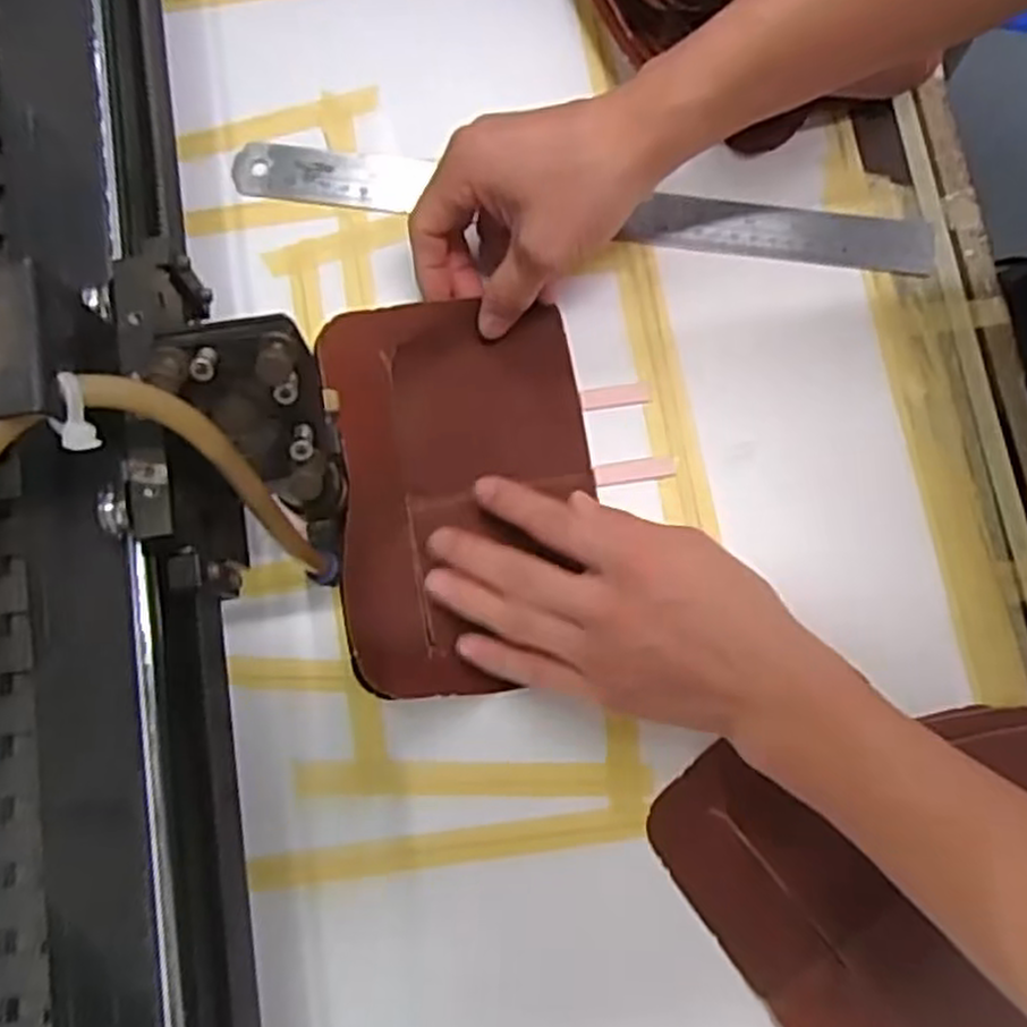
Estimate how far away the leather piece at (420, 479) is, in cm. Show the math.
Edge pixels: (443, 302), (483, 694)
Real size ≈ 19.5 cm
Size in the image = √((483 - 443)² + (694 - 302)²) = 394 px
Focal length ≈ 850 px
Depth = focal length · real size / size in the image = 850 · 19.5 / 394 = 42.1 cm
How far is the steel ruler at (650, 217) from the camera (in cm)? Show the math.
Edge pixels: (231, 164), (934, 248)
Real size ≈ 38.4 cm
Size in the image = √((934 - 231)² + (248 - 164)²) = 708 px
Depth = focal length · real size / size in the image = 850 · 38.4 / 708 = 46.1 cm
